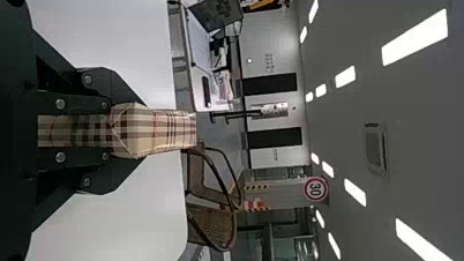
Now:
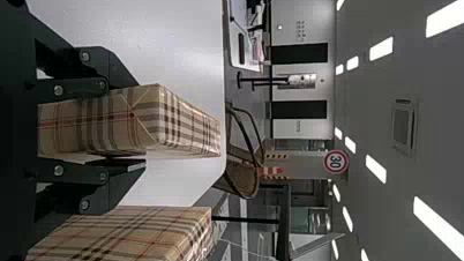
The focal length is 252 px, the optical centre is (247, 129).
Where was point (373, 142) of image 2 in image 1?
[349, 166]
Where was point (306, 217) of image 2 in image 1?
[293, 247]
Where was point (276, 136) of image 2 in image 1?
[254, 167]
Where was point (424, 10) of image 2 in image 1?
[378, 41]
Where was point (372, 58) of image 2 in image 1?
[338, 85]
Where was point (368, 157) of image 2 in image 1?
[347, 181]
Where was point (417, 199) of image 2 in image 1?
[398, 221]
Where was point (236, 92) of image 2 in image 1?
[209, 127]
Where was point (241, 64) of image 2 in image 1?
[207, 107]
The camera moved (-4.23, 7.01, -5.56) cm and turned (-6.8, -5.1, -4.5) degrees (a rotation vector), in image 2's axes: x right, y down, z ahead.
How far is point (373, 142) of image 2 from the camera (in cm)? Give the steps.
Match in image 1: (349, 166)
Lens distortion: small
Without the rotation = (349, 166) rotated by (6.8, 5.1, 4.5) degrees = (372, 146)
Parallax in y = 146 - 142 = 4 px, too small to triangulate
Depth by eye ~ 538.8 cm
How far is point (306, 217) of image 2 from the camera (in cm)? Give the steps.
Match in image 1: (293, 247)
Lens distortion: small
Without the rotation = (293, 247) rotated by (6.8, 5.1, 4.5) degrees = (306, 218)
Parallax in y = 218 - 217 = 1 px, too small to triangulate
Depth by eye ~ 1049.5 cm
